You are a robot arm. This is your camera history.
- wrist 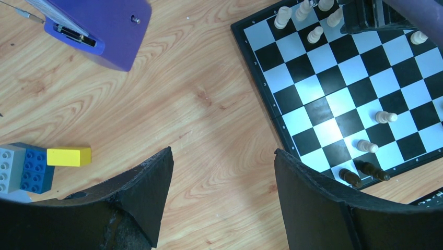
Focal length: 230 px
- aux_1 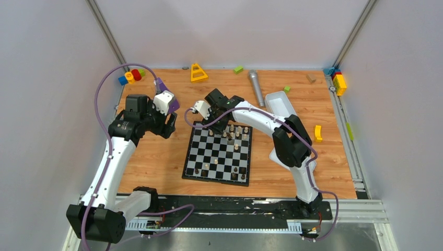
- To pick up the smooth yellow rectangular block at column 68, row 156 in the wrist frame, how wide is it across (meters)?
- About 0.028 meters
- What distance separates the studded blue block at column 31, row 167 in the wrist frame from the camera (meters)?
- About 0.331 meters
